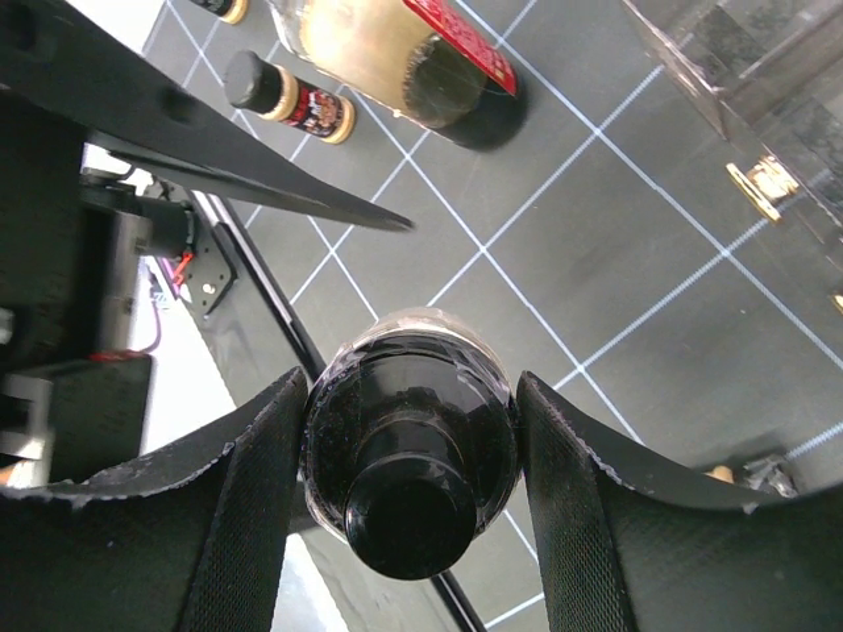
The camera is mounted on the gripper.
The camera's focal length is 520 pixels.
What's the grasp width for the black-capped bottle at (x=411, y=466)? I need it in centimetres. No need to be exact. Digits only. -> 5
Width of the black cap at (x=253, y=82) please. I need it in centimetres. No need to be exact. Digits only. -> 4
